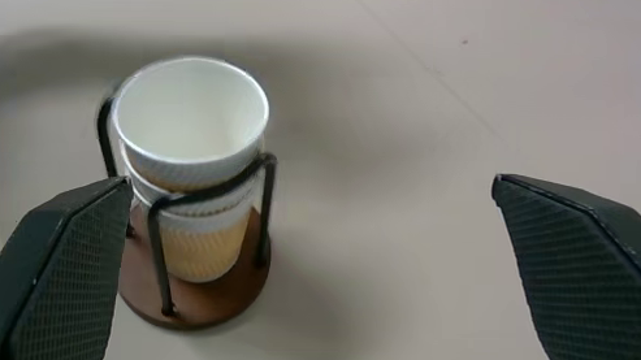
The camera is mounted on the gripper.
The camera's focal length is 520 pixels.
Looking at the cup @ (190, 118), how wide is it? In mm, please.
71 mm

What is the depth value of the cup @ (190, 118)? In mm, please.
274 mm

